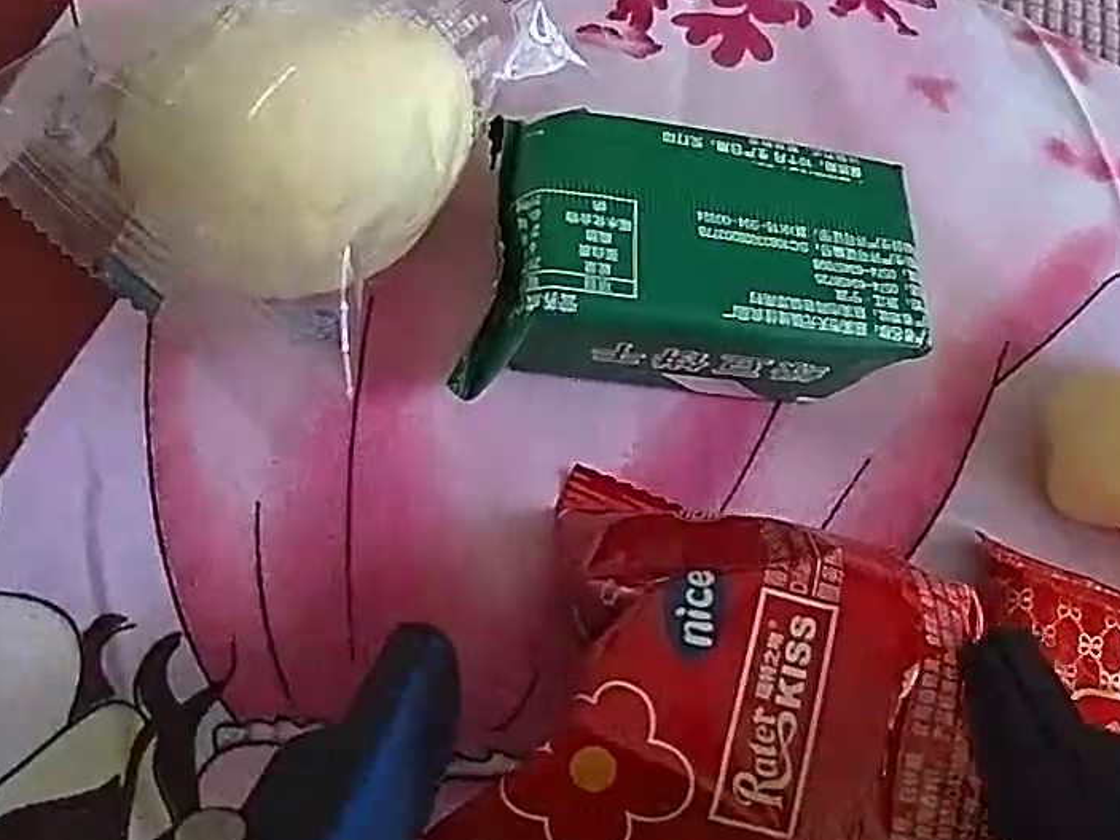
### When painting this scene from back to front, would the green packet @ (708,268) be painted after the puffy red Kiss packet @ (771,778)?
No.

### If the wrapped pale bun is going to bump into the green packet @ (708,268) by moving sideways, it has to move which way in the picture, right or left?
Right.

### From the camera's view, which side of the wrapped pale bun faces away from the green packet @ (708,268), left or right, so a sideways reach there won't hit the green packet @ (708,268)?
Left.

### Reading the image from its top edge downward, does the puffy red Kiss packet @ (771,778) come after the green packet @ (708,268)?
Yes.

### Under the convention that brightness falls off with distance from the lens in a depth image, which object shows up more brightly, the green packet @ (708,268) or the puffy red Kiss packet @ (771,778)?
The puffy red Kiss packet.

